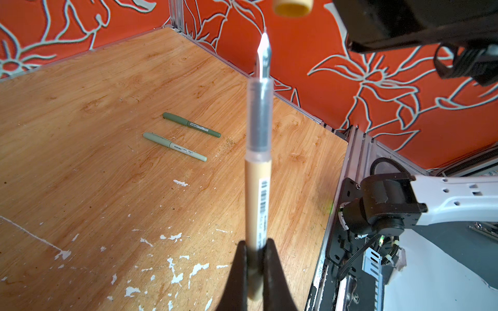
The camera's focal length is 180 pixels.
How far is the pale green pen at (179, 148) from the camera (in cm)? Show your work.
Actual span: about 14.1 cm
Edges: (143, 133), (206, 159)
Apparent span = sqrt((206 - 143)^2 + (159 - 133)^2) = 68 px
Distance = focal length * actual span / apparent span = 180 * 14.1 / 68 = 37.3 cm
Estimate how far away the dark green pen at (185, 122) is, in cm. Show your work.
Actual span: about 14.0 cm
Edges: (162, 114), (220, 135)
Apparent span = sqrt((220 - 162)^2 + (135 - 114)^2) = 62 px
Distance = focal length * actual span / apparent span = 180 * 14.0 / 62 = 40.6 cm
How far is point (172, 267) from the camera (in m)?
0.270
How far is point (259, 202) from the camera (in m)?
0.076
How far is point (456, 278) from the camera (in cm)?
38.2
